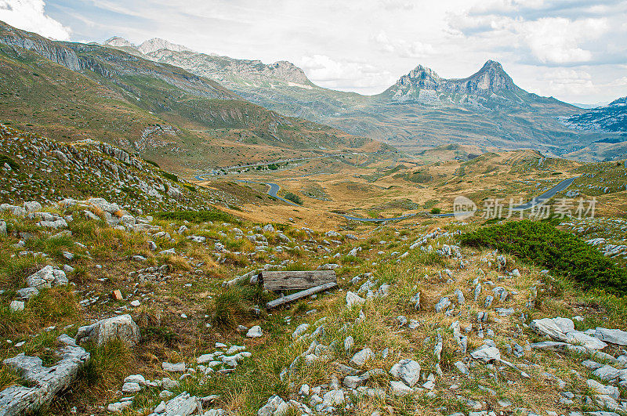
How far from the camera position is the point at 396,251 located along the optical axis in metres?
14.7

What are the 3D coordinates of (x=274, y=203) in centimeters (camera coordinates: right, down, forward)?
(-898, -109, 6275)

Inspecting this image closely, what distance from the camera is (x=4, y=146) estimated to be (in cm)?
2214

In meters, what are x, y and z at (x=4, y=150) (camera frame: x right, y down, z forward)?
(-24.82, -4.66, 21.77)

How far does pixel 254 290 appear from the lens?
9039 mm

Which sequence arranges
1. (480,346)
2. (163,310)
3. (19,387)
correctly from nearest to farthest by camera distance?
(19,387) < (480,346) < (163,310)

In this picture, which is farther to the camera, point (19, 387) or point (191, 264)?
point (191, 264)

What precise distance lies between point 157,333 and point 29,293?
328 centimetres

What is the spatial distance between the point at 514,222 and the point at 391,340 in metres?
10.9

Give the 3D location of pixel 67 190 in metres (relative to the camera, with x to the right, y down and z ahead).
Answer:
(-20.30, -1.42, 22.33)

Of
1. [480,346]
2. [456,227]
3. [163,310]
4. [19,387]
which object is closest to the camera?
[19,387]

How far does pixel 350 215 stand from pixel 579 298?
63389 mm

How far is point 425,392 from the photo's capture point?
4648mm

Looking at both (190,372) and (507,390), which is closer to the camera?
(507,390)

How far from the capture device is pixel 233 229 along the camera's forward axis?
55.0 ft

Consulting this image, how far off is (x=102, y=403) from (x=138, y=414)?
0.89m

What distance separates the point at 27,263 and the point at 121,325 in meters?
3.94

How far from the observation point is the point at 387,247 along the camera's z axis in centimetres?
1706

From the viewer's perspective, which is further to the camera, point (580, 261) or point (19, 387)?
point (580, 261)

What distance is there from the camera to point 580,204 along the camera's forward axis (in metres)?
43.6

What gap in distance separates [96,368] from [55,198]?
22.4 m

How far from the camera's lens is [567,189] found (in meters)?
66.8

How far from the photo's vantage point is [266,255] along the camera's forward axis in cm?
1384
